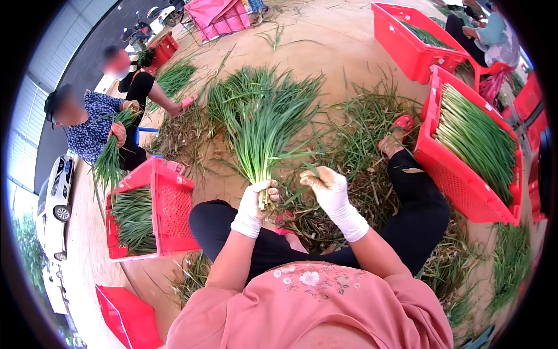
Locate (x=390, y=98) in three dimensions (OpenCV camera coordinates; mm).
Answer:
(574, -386, 738)

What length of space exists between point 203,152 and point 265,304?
2.909ft

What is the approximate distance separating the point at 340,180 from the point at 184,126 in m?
1.073

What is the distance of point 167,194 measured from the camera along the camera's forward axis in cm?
69.1

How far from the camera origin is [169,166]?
90.7 cm

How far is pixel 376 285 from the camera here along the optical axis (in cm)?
21.0

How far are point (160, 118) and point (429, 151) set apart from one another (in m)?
1.693

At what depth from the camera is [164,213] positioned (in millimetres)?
634

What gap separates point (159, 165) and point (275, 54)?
40.18 inches

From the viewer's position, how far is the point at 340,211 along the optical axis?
0.326 metres

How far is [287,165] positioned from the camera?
78.8cm

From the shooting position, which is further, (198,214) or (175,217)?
(175,217)

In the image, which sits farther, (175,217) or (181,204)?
(181,204)

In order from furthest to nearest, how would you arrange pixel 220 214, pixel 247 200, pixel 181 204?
1. pixel 181 204
2. pixel 220 214
3. pixel 247 200

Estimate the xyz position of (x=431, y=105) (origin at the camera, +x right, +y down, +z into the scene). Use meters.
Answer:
(0.480, -0.214, 0.382)

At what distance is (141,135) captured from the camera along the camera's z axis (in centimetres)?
125.2

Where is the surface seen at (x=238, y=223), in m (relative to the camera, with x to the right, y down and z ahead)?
(-0.093, 0.113, 0.388)

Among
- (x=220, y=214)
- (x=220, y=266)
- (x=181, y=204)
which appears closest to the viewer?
(x=220, y=266)

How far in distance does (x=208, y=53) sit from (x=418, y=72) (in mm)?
1683

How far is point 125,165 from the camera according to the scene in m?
0.584

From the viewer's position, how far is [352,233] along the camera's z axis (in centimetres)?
31.9

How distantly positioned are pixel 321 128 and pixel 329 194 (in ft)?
1.802

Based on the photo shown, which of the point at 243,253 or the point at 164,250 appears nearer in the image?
the point at 243,253
